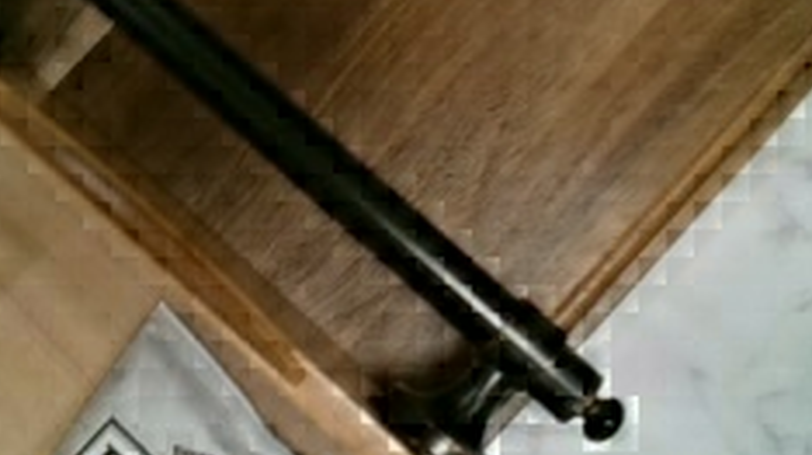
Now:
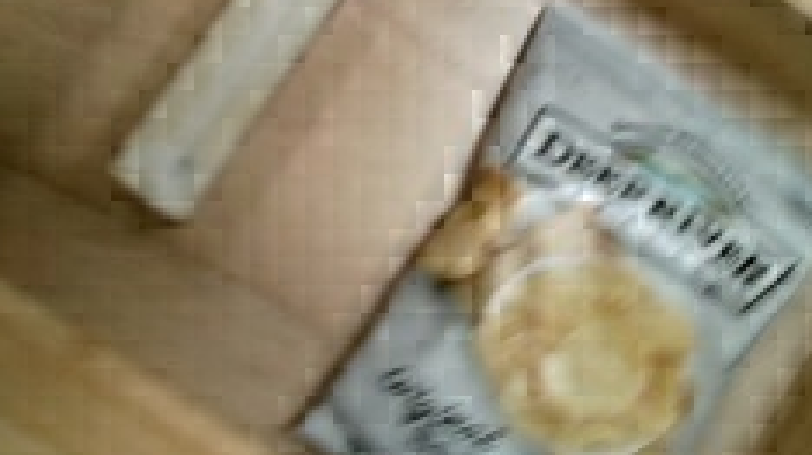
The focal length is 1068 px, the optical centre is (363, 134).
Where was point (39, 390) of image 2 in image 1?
out of view
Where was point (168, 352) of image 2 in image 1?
out of view
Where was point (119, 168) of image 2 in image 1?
out of view
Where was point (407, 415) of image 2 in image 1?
out of view
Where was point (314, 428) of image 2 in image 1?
out of view
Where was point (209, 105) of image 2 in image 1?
out of view
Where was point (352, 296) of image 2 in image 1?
out of view
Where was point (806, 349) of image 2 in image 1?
out of view
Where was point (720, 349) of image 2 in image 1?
out of view
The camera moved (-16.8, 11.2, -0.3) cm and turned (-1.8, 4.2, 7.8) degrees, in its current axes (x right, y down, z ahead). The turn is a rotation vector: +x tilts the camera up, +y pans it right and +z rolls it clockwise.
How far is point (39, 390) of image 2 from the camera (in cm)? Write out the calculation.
Same point in image 1: out of view, so can't triangulate
Estimated depth ≈ 29.7 cm
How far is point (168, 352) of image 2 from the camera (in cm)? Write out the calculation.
Same point in image 1: out of view, so can't triangulate
Estimated depth ≈ 39.5 cm
